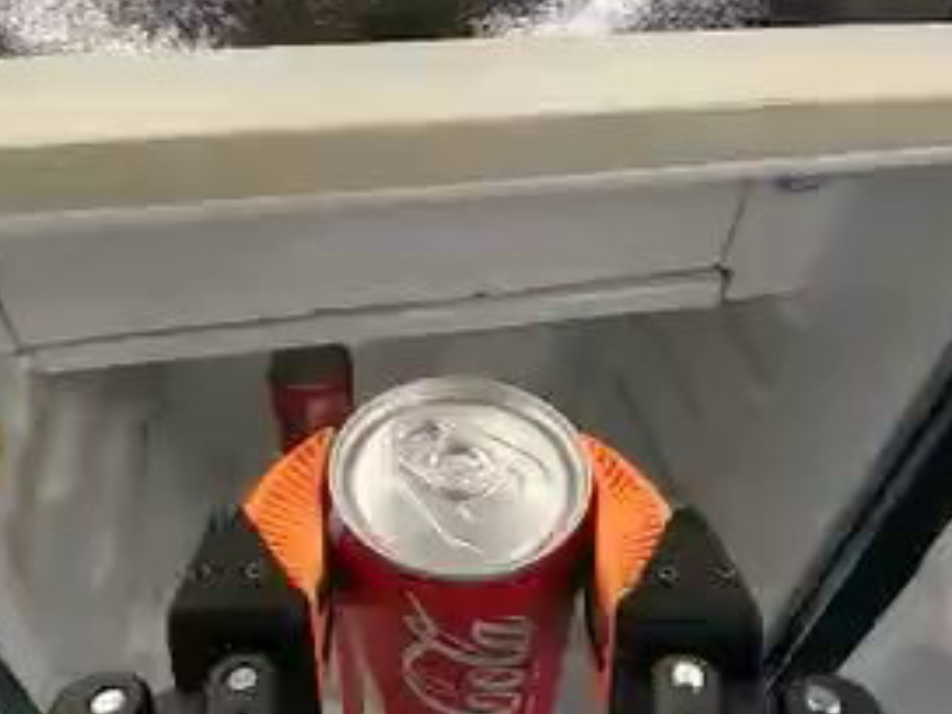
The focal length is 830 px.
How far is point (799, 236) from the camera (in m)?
0.417
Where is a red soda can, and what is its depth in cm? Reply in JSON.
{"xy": [453, 474], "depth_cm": 15.6}
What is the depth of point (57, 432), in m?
0.427
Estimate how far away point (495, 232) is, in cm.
37.1
